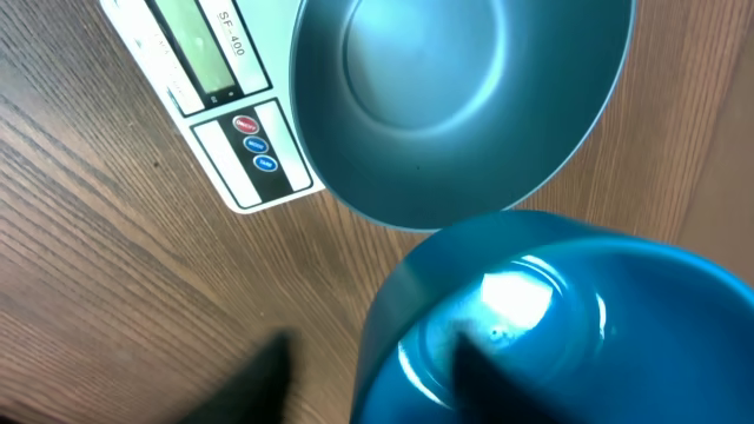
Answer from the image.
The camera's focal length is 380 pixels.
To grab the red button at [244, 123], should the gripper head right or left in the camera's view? Left
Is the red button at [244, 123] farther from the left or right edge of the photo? Right
